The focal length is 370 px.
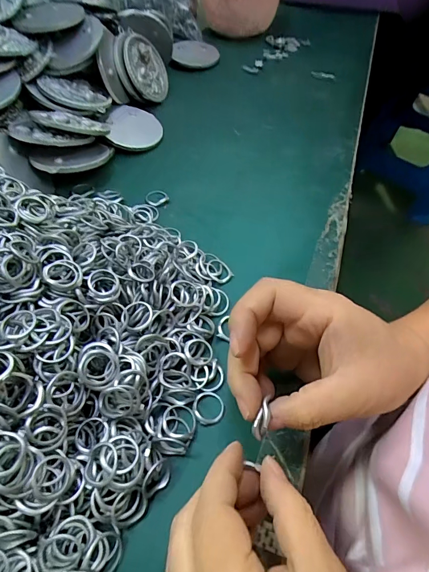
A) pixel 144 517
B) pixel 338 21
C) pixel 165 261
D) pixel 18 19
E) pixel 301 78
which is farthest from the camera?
pixel 338 21

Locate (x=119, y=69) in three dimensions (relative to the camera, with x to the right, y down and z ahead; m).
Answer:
(-0.109, -0.247, 0.423)

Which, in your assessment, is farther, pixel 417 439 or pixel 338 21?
pixel 338 21

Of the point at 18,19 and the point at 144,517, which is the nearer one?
the point at 144,517

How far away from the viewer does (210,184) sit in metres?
0.389

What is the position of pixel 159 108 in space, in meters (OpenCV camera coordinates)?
(-0.067, -0.217, 0.452)

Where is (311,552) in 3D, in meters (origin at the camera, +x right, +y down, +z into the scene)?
(0.040, 0.109, 0.151)

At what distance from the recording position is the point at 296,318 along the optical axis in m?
0.194

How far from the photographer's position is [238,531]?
143 millimetres

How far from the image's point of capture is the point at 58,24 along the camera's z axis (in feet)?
1.263

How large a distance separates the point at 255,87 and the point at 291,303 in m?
0.427

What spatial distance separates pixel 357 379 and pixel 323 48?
554mm

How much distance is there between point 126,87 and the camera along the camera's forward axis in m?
0.436

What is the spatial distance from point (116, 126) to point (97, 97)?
0.110ft

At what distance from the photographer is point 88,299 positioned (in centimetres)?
24.6

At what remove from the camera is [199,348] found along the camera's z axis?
264 mm

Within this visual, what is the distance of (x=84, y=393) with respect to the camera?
0.714ft

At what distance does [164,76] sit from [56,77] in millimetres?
144

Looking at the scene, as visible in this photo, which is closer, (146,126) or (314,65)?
(146,126)

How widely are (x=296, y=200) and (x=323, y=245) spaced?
6.9 centimetres

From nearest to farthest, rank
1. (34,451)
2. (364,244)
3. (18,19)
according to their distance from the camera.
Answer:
(34,451) < (18,19) < (364,244)

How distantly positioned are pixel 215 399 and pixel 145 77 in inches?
15.38

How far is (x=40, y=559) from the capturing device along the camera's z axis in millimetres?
183
